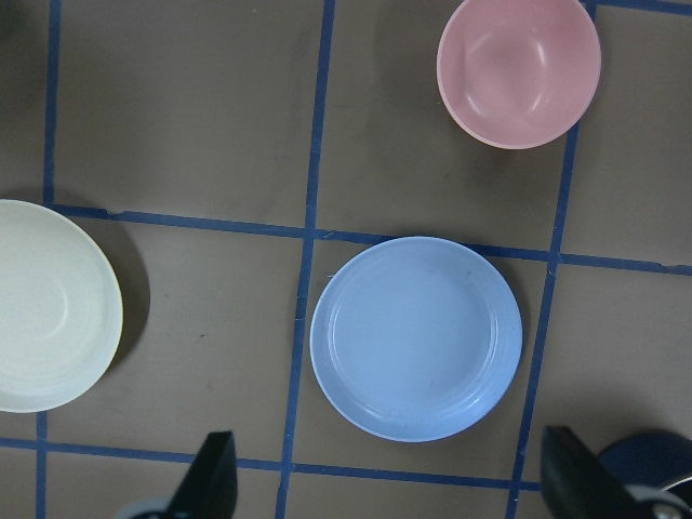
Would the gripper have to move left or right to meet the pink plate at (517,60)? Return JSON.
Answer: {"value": "right"}
